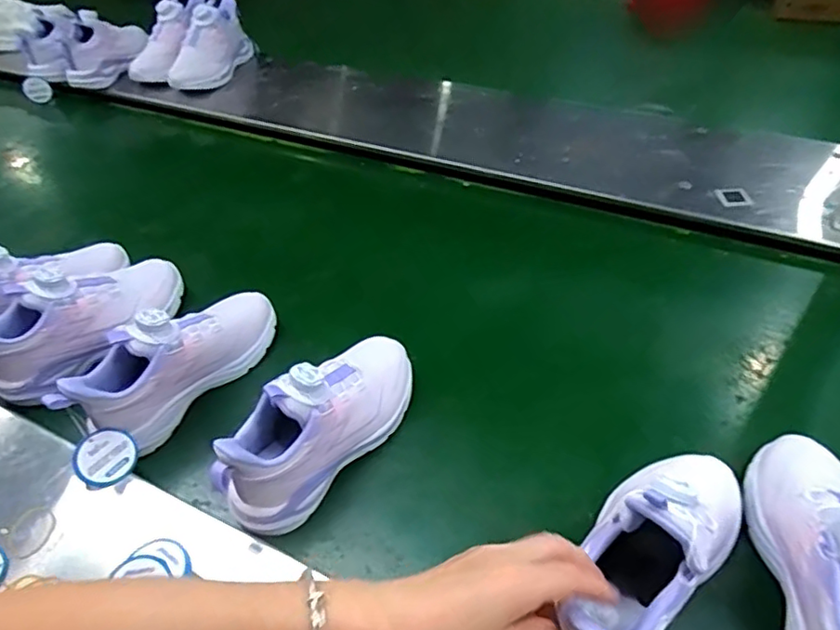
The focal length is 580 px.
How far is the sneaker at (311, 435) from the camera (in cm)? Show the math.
Opposite edges: (397, 340), (229, 512)
Real size across the view: about 21.8 cm
Size in pixels = sqrt((397 - 229)^2 + (512 - 340)^2) = 240 px
Depth = focal length * real size / size in pixels = 580 * 21.8 / 240 = 52.7 cm
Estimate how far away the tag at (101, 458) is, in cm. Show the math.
Opposite edges: (72, 458), (138, 458)
Real size across the view: about 5.9 cm
Size in pixels = 138 - 72 = 66 px
Depth = focal length * real size / size in pixels = 580 * 5.9 / 66 = 51.8 cm
